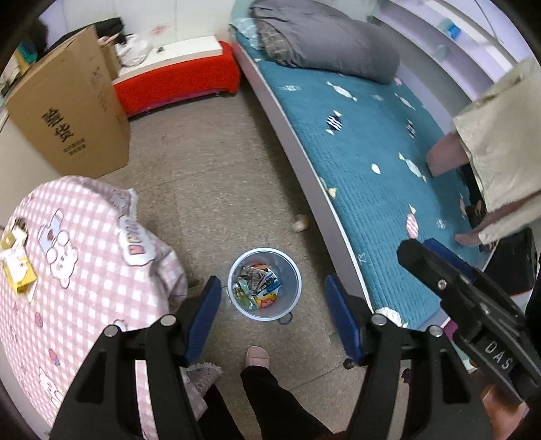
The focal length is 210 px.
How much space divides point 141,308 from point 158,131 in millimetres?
1236

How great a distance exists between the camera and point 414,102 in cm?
100.7

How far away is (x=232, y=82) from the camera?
110.5cm

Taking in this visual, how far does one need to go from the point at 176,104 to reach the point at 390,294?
5.211 ft

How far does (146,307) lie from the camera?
197 millimetres

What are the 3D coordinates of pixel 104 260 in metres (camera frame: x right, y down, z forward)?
(-0.218, 0.045, 0.202)

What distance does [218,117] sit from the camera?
1162mm

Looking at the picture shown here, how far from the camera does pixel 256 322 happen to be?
0.854m

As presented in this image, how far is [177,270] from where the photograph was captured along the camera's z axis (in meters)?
0.296

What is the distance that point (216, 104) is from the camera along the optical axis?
1196mm

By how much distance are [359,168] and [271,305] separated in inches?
25.14

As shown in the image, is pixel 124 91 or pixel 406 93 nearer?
pixel 124 91

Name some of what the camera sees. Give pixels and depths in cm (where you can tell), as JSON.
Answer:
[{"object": "cardboard box", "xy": [71, 111]}, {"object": "pink checked cloth", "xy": [67, 257]}, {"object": "red bench", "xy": [175, 84], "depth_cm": 94.1}, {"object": "small pale blue trash bin", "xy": [264, 283], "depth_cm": 85.6}, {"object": "teal quilt", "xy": [365, 142], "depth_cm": 73.2}]

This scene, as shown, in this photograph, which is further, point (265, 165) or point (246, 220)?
point (265, 165)

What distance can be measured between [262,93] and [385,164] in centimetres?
65.1

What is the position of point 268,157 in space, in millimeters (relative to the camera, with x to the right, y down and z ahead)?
(-25, -384, 1125)

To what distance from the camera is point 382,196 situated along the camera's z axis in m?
0.654
